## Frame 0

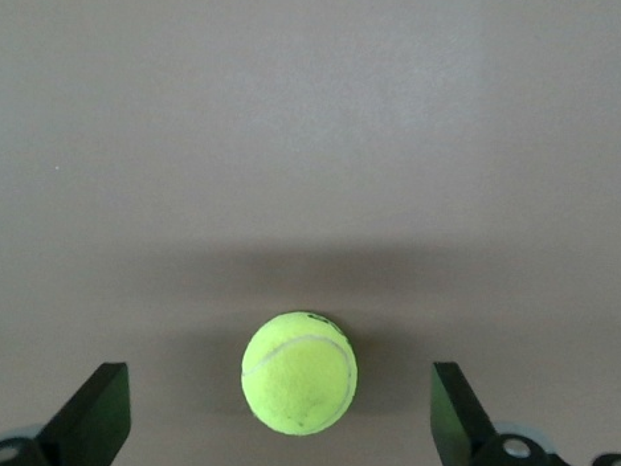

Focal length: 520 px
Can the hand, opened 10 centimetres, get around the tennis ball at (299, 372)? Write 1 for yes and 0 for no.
1
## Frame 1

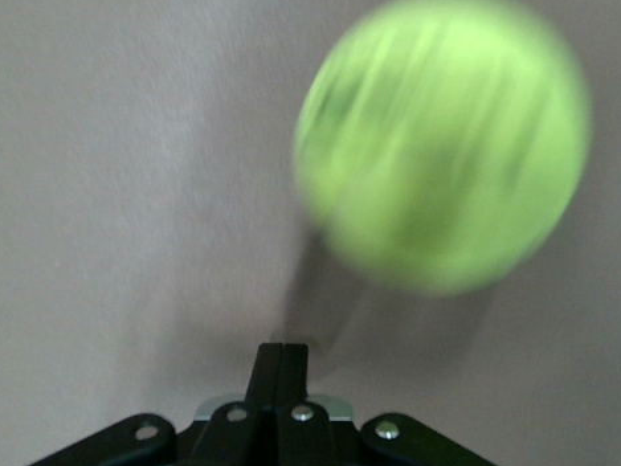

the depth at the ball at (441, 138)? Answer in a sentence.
It's 14.7 centimetres away.
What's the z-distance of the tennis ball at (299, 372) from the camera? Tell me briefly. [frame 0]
Looks like 27.2 centimetres.
